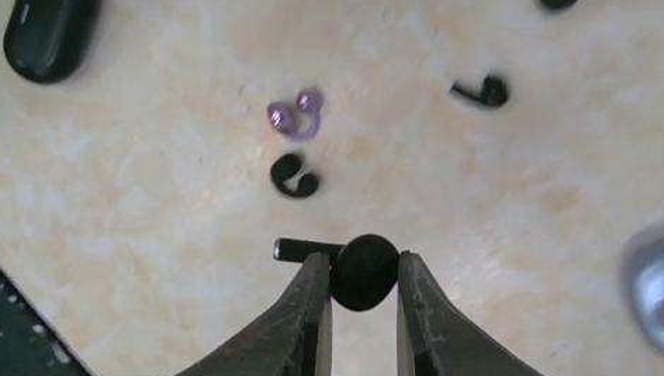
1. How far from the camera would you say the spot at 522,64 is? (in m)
0.316 meters, roughly.
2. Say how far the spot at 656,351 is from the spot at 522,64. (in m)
About 0.178 meters, straight-line.
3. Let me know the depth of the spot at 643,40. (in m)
0.307 meters.
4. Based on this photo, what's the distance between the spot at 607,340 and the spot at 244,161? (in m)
Best guess: 0.226 meters.
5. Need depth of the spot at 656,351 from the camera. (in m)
Close to 0.327 meters.
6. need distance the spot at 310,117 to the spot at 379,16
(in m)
I'd say 0.066 meters.
